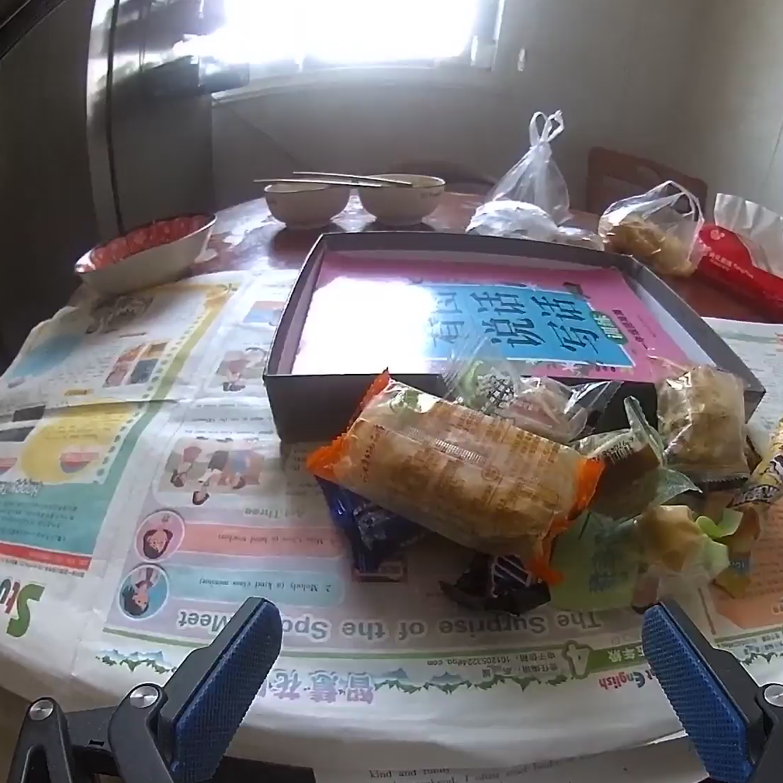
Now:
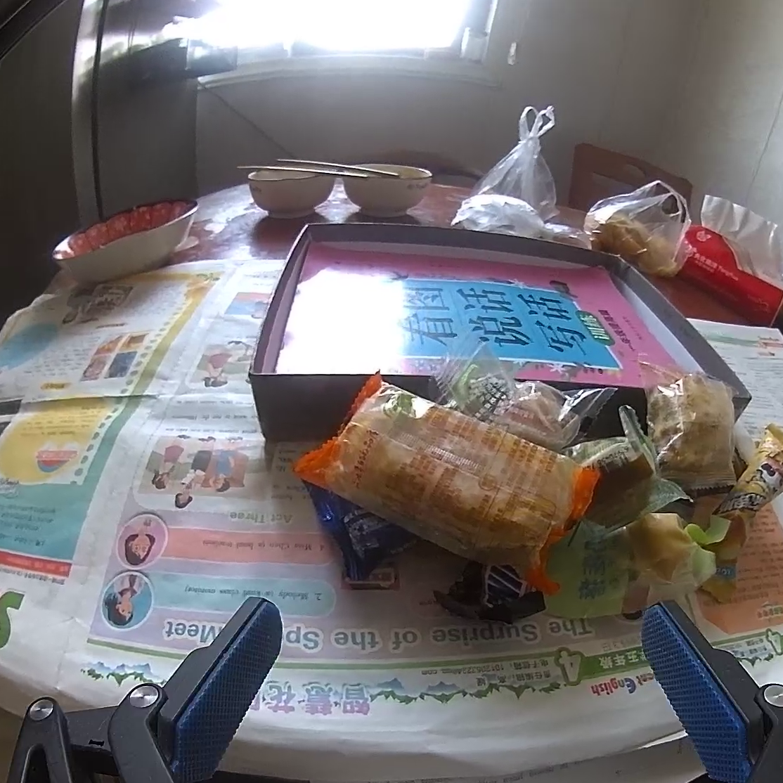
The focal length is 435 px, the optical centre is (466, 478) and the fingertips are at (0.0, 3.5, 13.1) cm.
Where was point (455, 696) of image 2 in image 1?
[460, 686]
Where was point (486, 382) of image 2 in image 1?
[492, 377]
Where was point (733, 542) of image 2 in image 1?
[746, 535]
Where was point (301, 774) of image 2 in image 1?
[304, 761]
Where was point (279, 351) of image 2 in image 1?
[295, 356]
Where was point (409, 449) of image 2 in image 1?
[414, 442]
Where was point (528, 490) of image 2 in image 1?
[531, 481]
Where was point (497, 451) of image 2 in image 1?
[501, 443]
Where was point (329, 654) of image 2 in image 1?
[337, 644]
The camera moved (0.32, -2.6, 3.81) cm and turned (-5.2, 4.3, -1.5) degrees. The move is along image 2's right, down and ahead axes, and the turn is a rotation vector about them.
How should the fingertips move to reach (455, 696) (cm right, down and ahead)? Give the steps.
Same point in image 1: (460, 686)
Lens distortion: too large to triangulate
Estimated depth ≈ 13.7 cm
Right of the camera ≈ -0.4 cm
Down from the camera ≈ 7.5 cm
Offset = (right, down, depth) - fingertips = (-0.4, 7.5, 13.7) - (0.0, 3.5, 13.1) = (-0.4, 4.0, 0.6) cm
Between the fingers? no
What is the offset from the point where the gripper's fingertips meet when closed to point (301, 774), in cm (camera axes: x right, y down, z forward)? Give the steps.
Same point in image 1: (304, 761)
Lens distortion: too large to triangulate
Estimated depth ≈ 11.2 cm
Right of the camera ≈ -5.5 cm
Down from the camera ≈ 9.8 cm
Offset = (right, down, depth) - fingertips = (-5.5, 9.8, 11.2) - (0.0, 3.5, 13.1) = (-5.5, 6.3, -1.9) cm
Between the fingers? no
